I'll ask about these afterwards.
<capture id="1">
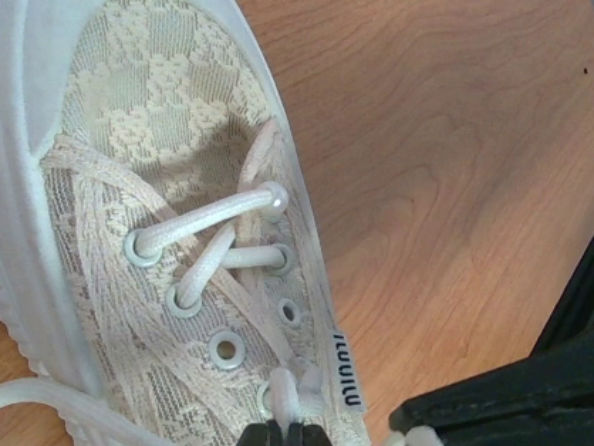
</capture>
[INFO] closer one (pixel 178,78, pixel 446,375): pixel 178,78
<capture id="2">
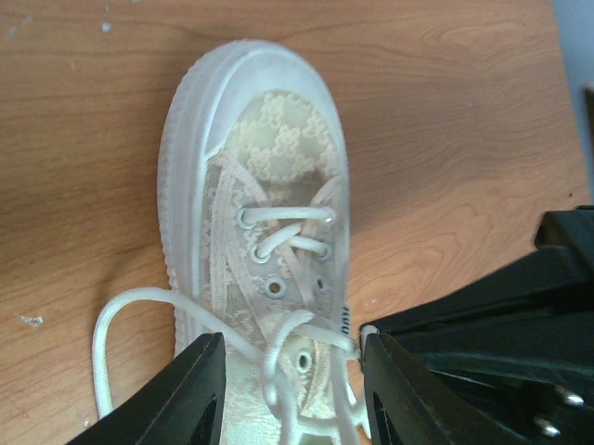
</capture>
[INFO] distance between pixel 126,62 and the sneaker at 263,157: 8.2 centimeters
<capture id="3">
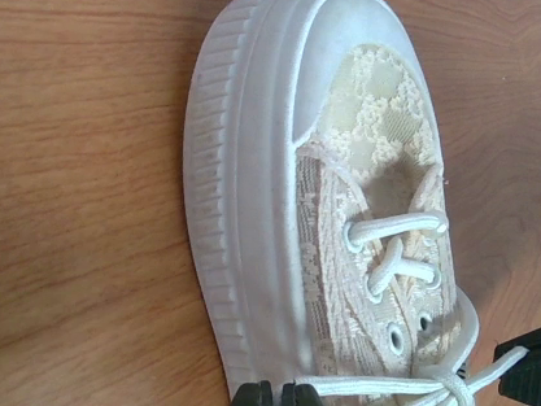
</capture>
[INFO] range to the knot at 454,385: 14.0 centimeters
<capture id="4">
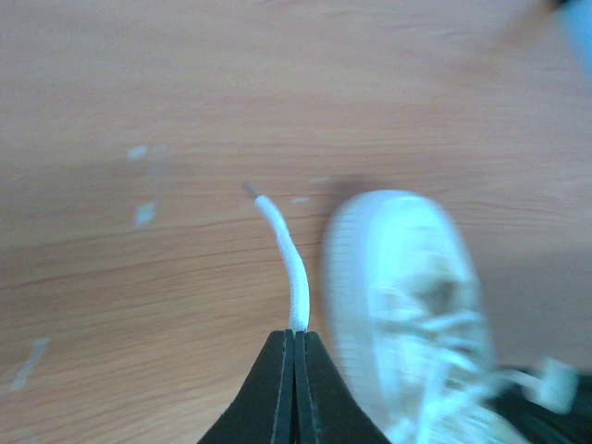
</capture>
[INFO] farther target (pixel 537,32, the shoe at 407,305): pixel 537,32
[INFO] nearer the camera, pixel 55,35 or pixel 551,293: pixel 55,35
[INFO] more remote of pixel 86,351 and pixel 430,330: pixel 430,330
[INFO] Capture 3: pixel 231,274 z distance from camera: 14.5 centimeters
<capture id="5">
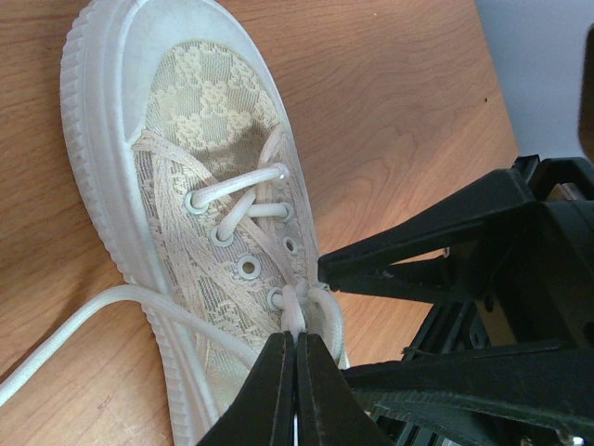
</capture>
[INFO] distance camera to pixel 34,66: 14.6 centimeters
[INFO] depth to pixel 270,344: 8.4 centimeters
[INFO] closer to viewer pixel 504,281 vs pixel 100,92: pixel 100,92
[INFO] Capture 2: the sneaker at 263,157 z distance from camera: 17.5 centimeters
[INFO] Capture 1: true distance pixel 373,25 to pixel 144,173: 18.5 centimeters
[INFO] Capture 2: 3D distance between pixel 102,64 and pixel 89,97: 1.8 centimeters
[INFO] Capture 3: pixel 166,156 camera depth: 16.3 centimeters
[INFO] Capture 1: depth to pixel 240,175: 15.5 centimeters
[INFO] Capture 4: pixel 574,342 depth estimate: 33.1 centimeters
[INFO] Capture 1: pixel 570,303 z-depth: 39.7 centimeters
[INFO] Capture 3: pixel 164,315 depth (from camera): 15.1 centimeters
